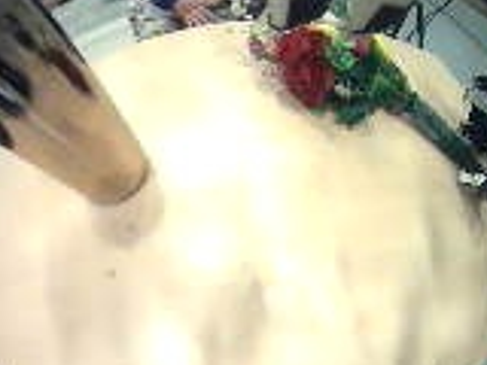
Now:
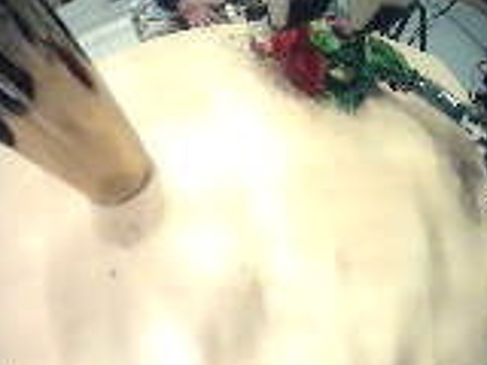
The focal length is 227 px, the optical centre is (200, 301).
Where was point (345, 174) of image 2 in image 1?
[344, 174]
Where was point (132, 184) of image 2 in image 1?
[130, 184]
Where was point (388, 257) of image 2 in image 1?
[387, 256]
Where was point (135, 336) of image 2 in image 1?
[134, 336]
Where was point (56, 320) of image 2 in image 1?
[55, 321]
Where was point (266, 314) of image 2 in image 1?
[265, 314]
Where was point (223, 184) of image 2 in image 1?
[222, 183]
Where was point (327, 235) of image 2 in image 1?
[326, 235]
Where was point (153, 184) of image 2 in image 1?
[151, 184]
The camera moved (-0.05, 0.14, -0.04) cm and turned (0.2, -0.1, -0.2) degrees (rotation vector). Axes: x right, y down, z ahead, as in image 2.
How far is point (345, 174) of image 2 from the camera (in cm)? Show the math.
In image 1: (344, 174)
Lens distortion: too large to triangulate
Depth by eye ≈ 24.9 cm
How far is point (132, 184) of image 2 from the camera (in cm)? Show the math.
In image 1: (130, 184)
Lens distortion: too large to triangulate
Depth by eye ≈ 25.4 cm
